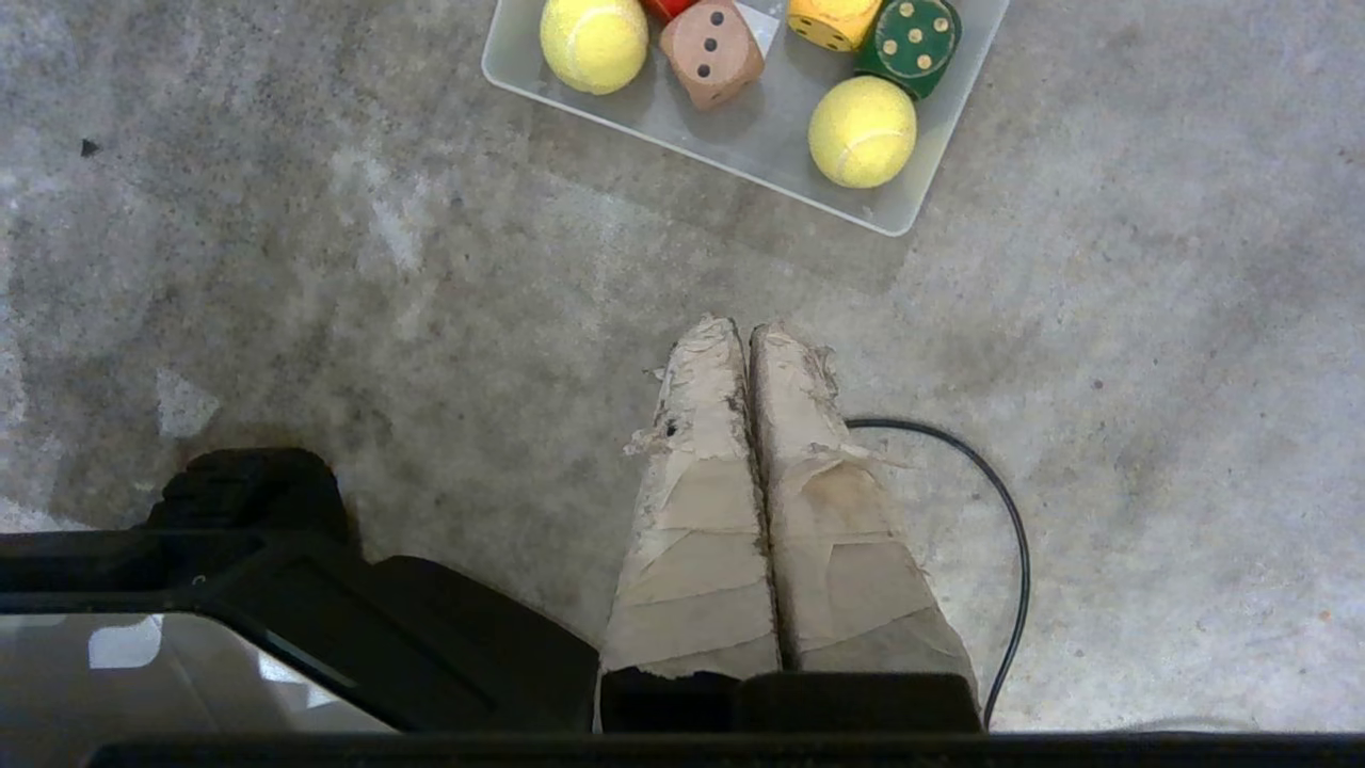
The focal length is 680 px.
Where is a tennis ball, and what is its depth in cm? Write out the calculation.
Location: (860, 134)
Endpoints: (823, 172), (903, 92)
Size in the image = √((903 − 823)² + (172 − 92)²) = 113 px
Actual size ≈ 6.3 cm
Distance from the camera = focal length × actual size ÷ size in the image = 680 × 6.3 ÷ 113 = 37.9 cm
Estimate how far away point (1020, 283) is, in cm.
46.9
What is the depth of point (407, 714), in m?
0.299
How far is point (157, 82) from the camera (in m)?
0.469
